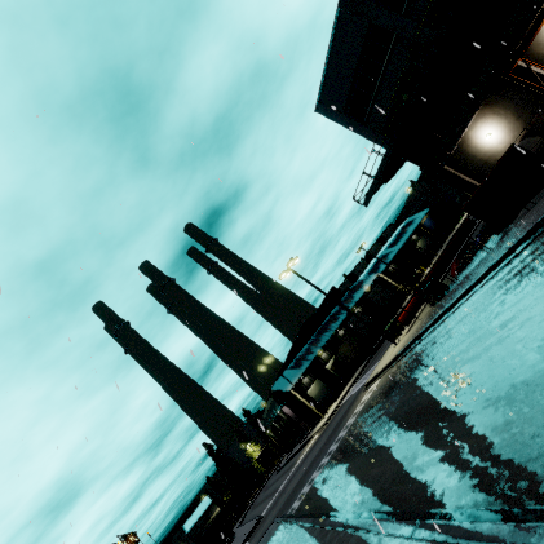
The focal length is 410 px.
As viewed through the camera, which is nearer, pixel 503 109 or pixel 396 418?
pixel 396 418

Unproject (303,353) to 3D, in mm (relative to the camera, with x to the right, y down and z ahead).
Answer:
(4470, 12188, 64751)

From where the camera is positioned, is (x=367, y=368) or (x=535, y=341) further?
(x=367, y=368)

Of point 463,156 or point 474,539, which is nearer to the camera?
point 474,539

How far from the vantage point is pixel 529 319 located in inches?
412

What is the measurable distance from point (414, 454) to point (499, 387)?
350cm

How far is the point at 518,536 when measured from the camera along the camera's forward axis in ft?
16.6

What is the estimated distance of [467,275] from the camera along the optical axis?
22396 millimetres

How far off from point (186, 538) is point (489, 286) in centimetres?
1580

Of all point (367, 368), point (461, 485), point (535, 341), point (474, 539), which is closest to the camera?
point (474, 539)

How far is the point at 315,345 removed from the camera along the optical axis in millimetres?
63146

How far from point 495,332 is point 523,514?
7375 millimetres

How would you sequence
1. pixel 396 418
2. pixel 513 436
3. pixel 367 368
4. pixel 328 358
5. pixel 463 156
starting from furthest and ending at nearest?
1. pixel 328 358
2. pixel 367 368
3. pixel 463 156
4. pixel 396 418
5. pixel 513 436

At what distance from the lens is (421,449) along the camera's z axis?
450 inches

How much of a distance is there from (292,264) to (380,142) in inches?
451

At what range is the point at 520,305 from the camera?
11852 mm

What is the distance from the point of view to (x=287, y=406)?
204 feet

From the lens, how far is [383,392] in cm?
2460

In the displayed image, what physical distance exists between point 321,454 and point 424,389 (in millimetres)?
19848

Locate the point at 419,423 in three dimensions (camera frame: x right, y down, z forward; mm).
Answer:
(4377, 4506, 13295)

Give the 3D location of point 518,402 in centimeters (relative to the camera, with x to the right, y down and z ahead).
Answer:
(441, 232, 809)

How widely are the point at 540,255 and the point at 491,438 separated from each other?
7513 mm

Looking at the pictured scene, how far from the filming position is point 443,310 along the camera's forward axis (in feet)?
71.1
